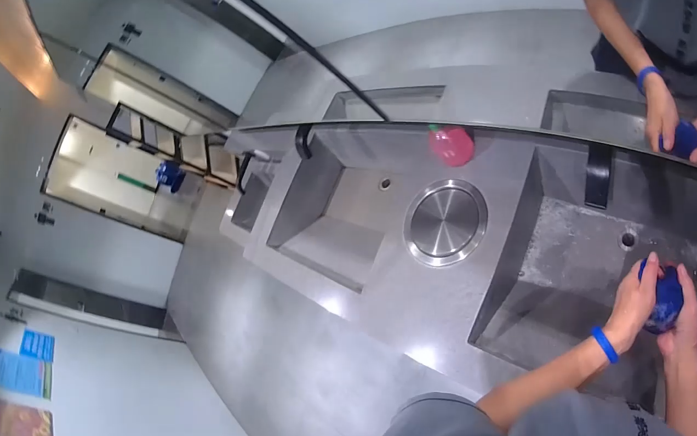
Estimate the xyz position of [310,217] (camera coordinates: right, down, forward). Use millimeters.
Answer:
(-140, -3, 1247)

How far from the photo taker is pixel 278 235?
1.164 metres

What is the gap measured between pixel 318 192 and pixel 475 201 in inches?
27.23

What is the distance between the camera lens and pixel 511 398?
1.010ft

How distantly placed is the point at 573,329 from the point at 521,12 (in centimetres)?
212.8

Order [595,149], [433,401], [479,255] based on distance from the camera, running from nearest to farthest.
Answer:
[433,401] → [595,149] → [479,255]

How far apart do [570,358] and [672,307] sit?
16.8cm

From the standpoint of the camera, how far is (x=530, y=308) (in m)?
0.648

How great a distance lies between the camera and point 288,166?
1.218m

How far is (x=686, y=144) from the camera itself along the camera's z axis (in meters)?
0.301

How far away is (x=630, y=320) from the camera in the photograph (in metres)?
0.282

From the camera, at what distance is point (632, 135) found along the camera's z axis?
55.3 cm

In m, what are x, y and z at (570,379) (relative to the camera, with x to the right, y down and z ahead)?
(0.252, 0.179, 0.291)

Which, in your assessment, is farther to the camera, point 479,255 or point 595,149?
point 479,255

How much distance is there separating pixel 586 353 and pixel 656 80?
44.1 cm

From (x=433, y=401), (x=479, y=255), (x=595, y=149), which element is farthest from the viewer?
(x=479, y=255)

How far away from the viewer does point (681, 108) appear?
0.382m

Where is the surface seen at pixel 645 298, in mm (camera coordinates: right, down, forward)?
(358, 86, 281)

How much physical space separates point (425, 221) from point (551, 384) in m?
0.487

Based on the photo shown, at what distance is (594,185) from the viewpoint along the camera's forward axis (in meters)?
0.425

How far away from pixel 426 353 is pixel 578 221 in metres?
0.484
